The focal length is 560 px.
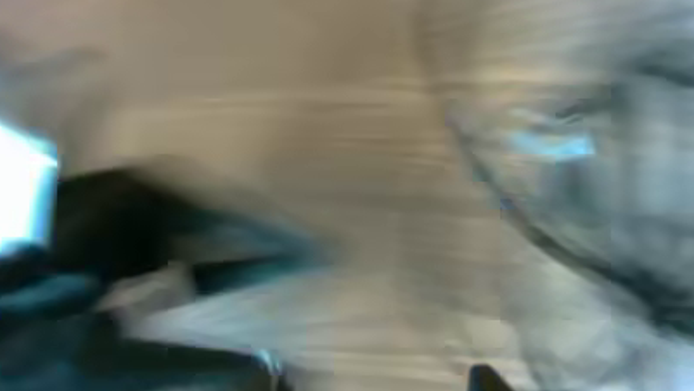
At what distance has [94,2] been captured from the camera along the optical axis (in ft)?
1.810

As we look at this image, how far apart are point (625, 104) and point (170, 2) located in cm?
37.1

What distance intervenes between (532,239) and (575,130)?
63 mm

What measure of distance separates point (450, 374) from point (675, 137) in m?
0.191

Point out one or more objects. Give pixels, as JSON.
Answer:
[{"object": "blurred cables", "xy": [667, 172]}]

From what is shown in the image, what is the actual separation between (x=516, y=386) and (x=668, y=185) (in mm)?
143

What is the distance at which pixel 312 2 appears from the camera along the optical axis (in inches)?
14.64

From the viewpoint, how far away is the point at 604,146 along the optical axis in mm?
264

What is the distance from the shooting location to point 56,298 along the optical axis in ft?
0.603

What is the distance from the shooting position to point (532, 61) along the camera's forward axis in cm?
28.2

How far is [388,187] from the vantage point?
35.5 cm

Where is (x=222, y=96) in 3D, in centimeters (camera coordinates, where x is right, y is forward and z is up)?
(-9.7, 44.7, 7.8)

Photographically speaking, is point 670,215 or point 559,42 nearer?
point 670,215

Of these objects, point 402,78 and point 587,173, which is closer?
point 587,173

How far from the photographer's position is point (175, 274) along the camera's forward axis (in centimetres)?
23.9

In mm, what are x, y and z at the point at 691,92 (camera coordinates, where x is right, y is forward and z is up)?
(153, 237, 46)

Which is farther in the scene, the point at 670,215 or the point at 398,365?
the point at 398,365

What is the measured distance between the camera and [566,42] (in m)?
0.268
